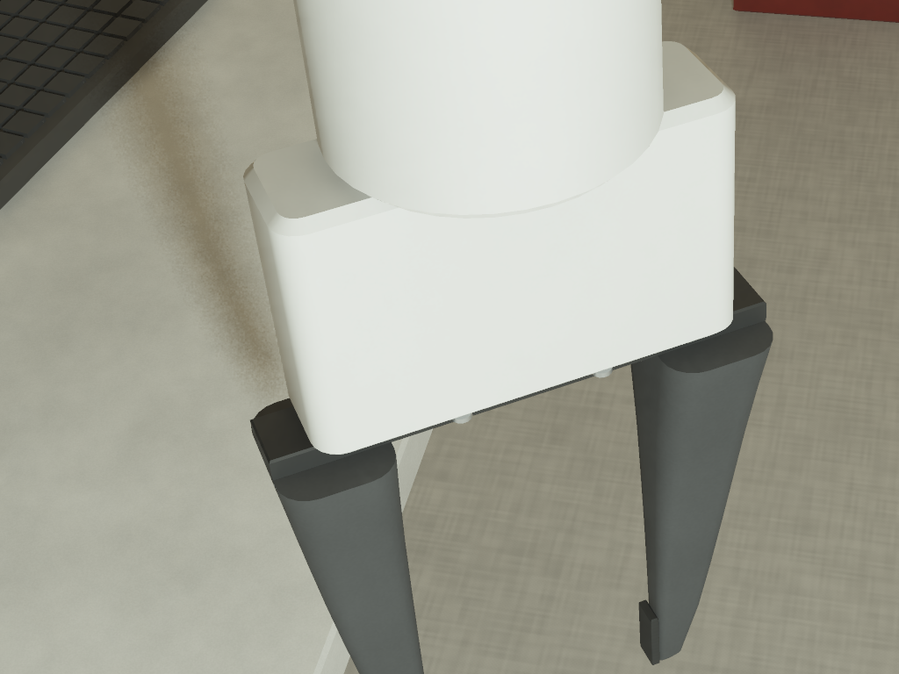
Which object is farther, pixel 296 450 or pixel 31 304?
pixel 31 304

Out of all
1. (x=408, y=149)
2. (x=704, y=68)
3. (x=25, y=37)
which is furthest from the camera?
(x=25, y=37)

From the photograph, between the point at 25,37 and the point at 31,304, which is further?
the point at 25,37

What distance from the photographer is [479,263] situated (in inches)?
14.02

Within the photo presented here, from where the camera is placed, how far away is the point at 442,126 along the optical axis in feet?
1.034

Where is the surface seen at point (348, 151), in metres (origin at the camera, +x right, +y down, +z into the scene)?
(-0.019, -0.036, 0.332)

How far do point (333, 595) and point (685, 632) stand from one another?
114 mm

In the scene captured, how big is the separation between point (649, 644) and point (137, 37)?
59.6cm

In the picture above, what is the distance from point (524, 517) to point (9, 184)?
74.4 cm

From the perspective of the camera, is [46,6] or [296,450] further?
[46,6]

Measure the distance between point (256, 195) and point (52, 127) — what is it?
589 millimetres

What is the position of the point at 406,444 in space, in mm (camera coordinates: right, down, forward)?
(-19, 46, 740)

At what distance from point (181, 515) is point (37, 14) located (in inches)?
15.34

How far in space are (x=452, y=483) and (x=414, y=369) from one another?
1198 millimetres

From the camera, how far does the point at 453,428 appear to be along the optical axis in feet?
5.279

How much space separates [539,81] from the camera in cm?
31.0

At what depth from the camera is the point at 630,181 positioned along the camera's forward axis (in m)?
0.358

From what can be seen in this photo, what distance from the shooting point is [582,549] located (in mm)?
1491

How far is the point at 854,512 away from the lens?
1499mm

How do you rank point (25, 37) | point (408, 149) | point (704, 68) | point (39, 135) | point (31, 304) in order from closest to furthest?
point (408, 149) < point (704, 68) < point (31, 304) < point (39, 135) < point (25, 37)

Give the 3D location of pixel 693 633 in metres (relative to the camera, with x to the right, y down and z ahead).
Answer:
(0.199, 0.242, 1.417)

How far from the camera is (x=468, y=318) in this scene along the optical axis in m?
0.364

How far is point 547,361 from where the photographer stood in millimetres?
379
